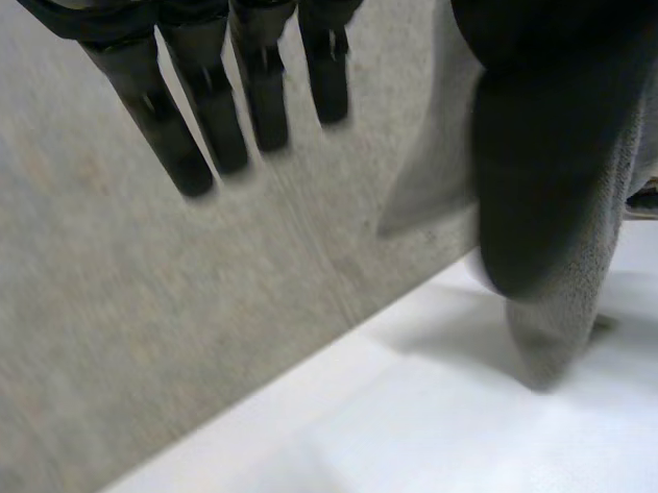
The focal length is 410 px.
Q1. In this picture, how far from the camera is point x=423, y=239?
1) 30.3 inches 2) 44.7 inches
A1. 1)

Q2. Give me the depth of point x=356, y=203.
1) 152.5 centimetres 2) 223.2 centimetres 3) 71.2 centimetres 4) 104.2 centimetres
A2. 3)

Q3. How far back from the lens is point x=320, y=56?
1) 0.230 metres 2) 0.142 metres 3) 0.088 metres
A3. 2)

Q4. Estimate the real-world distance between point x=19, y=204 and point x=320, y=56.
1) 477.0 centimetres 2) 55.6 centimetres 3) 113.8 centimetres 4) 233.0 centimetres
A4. 2)

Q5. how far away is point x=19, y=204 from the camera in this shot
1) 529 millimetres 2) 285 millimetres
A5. 1)

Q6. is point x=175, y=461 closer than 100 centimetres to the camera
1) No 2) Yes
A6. 2)

